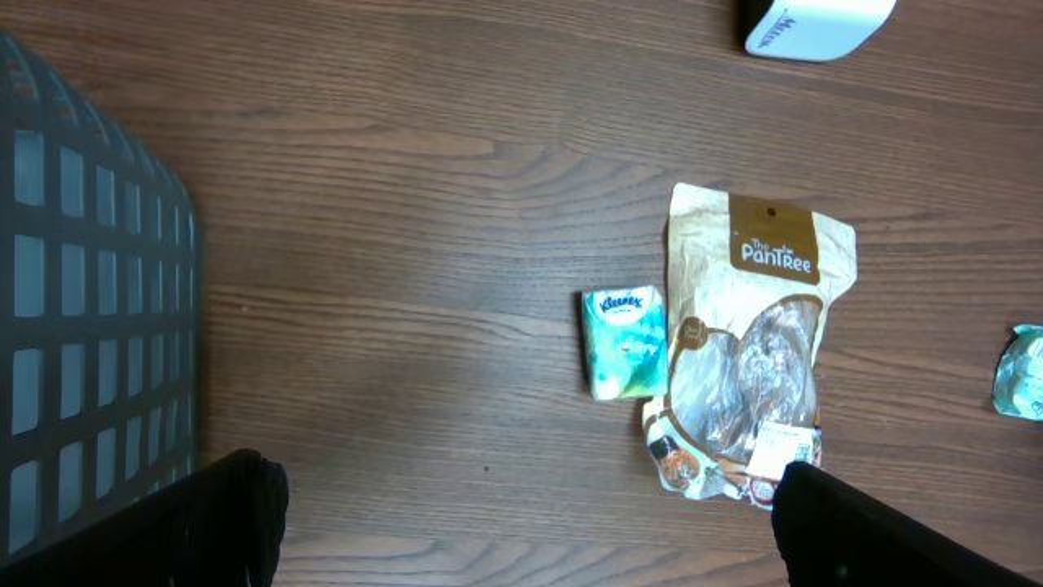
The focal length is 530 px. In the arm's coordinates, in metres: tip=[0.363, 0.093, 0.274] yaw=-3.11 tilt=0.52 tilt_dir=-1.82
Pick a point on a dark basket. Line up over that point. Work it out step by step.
Dark basket: at (98, 326)
Where the gripper would land: (461, 359)
Error right in the image ≈ -0.153 m
Error up in the image ≈ 0.025 m
Image right, in the arm's axes = (cos(yaw), sin(yaw)) = (cos(-3.11), sin(-3.11)) = (-1.000, -0.032)
Image up, in the arm's axes = (-sin(yaw), cos(yaw)) = (0.032, -1.000)
Move = error right × image right + error up × image up = -0.153 × (-1.000, -0.032) + 0.025 × (0.032, -1.000) = (0.154, -0.020) m
Goal = tip + move = (0.363, 0.093) + (0.154, -0.020) = (0.517, 0.073) m
Distance to move = √(0.154² + (-0.020)²) = 0.155 m
Lined up to begin with (within 0.02 m)? 0.155 ≥ 0.02, so no
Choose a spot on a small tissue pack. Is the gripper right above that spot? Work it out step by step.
Small tissue pack: at (624, 341)
Where the gripper would land: (461, 359)
Error right in the image ≈ 0.109 m
Error up in the image ≈ 0.015 m
Image right, in the arm's axes = (cos(yaw), sin(yaw)) = (cos(-3.11), sin(-3.11)) = (-1.000, -0.032)
Image up, in the arm's axes = (-sin(yaw), cos(yaw)) = (0.032, -1.000)
Move = error right × image right + error up × image up = 0.109 × (-1.000, -0.032) + 0.015 × (0.032, -1.000) = (-0.109, -0.018) m
Goal = tip + move = (0.363, 0.093) + (-0.109, -0.018) = (0.254, 0.075) m
Distance to move = √((-0.109)² + (-0.018)²) = 0.110 m
Lined up (within 0.02 m)? 0.110 ≥ 0.02, so no
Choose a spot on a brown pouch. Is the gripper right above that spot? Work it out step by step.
Brown pouch: at (750, 341)
Where the gripper would land: (461, 359)
Error right in the image ≈ 0.203 m
Error up in the image ≈ 0.014 m
Image right, in the arm's axes = (cos(yaw), sin(yaw)) = (cos(-3.11), sin(-3.11)) = (-1.000, -0.032)
Image up, in the arm's axes = (-sin(yaw), cos(yaw)) = (0.032, -1.000)
Move = error right × image right + error up × image up = 0.203 × (-1.000, -0.032) + 0.014 × (0.032, -1.000) = (-0.203, -0.020) m
Goal = tip + move = (0.363, 0.093) + (-0.203, -0.020) = (0.160, 0.073) m
Distance to move = √((-0.203)² + (-0.020)²) = 0.204 m
Lined up (within 0.02 m)? 0.204 ≥ 0.02, so no
